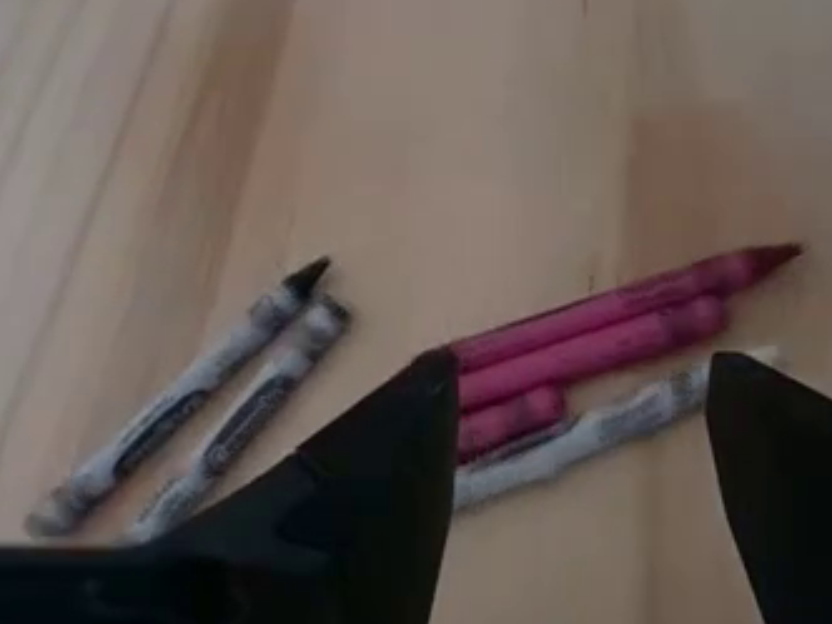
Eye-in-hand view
> If the gripper was sweeping rightward in the camera view to line up with the silvery-grey crayon seen at (114, 462) and stopped now, which describes its error, stopped short or overshot?
overshot
> If the camera image were flipped horizontally, on which side of the pinkish-red crayon seen at (720, 274) would the pink crayon seen at (502, 422) appear, right or left?
right
> The arm nudges the grey crayon seen at (602, 429) directly toward the silvery-grey crayon seen at (114, 462). In which image direction does the grey crayon seen at (602, 429) move, right or left?
left
> In a y-up frame laid over the photo, is the y component of the offset vector from the pinkish-red crayon seen at (720, 274) toward the pink crayon seen at (502, 422) positive or negative?
negative
